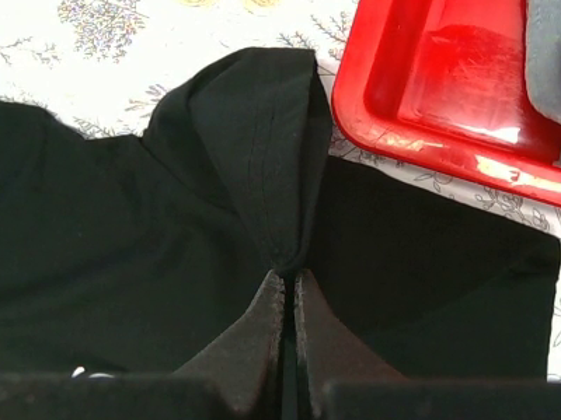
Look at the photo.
**Question:** Estimate the real-world distance between the spot at pixel (410, 207) and the red tray at (408, 135). Round it. Write numbers in words.
**Answer:** Eight centimetres.

**Question:** Tell me the distance from the camera to the spot at pixel (410, 207). Round it. Write numbers in words.
**Answer:** Twenty-eight centimetres.

**Question:** Range to the spot at pixel (112, 293)? Round it. Write numbers in words.
**Answer:** Thirty-three centimetres.

**Question:** distance the spot at pixel (160, 409) and the spot at pixel (132, 242)
Round it. Write numbers in words.
**Answer:** Thirty centimetres.

**Question:** Looking at this photo, what's the depth of the red tray at (408, 135)? Round it. Write numbers in words.
**Answer:** Twenty-one centimetres.

**Question:** Give me the depth of the spot at pixel (160, 409). Round it. Write numbers in words.
**Answer:** Three centimetres.

**Question:** How far does the spot at pixel (132, 242) lie from the point of view of this shot? Round it. Write numbers in words.
**Answer:** Thirty-two centimetres.

